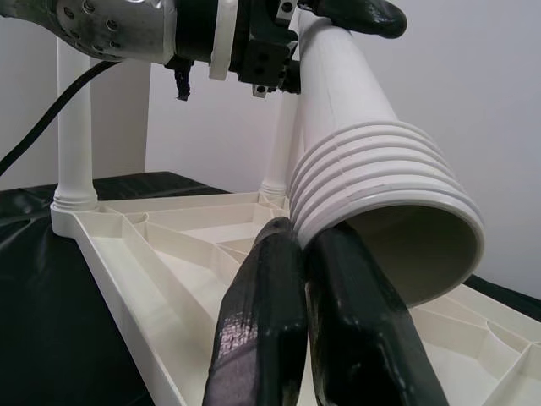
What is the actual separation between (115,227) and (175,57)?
0.303 metres

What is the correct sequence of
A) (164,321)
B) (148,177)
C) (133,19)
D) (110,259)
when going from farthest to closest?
(148,177)
(110,259)
(164,321)
(133,19)

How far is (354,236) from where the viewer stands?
6.8cm

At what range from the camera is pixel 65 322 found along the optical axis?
280 mm

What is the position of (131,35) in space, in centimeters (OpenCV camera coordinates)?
(-7.8, -9.2, 19.7)

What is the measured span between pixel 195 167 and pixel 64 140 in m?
0.379

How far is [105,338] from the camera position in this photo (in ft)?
0.883

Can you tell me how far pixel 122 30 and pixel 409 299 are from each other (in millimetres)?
201

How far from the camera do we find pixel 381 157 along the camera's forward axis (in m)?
0.078

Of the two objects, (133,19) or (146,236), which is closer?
(133,19)

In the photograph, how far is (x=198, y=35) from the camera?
0.203 m

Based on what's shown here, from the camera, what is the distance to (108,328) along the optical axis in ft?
0.923

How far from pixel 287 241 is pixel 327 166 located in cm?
2.4

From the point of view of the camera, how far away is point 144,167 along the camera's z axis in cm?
87.4

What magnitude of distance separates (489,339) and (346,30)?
306 millimetres

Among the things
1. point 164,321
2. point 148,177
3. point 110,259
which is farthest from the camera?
point 148,177

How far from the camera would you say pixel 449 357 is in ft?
1.022

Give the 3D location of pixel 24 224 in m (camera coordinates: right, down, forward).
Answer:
(-0.318, 0.037, 0.445)

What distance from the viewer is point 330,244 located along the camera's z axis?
67 mm

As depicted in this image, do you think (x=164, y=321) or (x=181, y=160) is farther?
(x=181, y=160)

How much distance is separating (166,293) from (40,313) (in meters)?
0.102

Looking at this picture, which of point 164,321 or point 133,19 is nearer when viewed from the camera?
point 133,19

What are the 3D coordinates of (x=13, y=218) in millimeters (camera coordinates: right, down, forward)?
(-339, 30, 456)
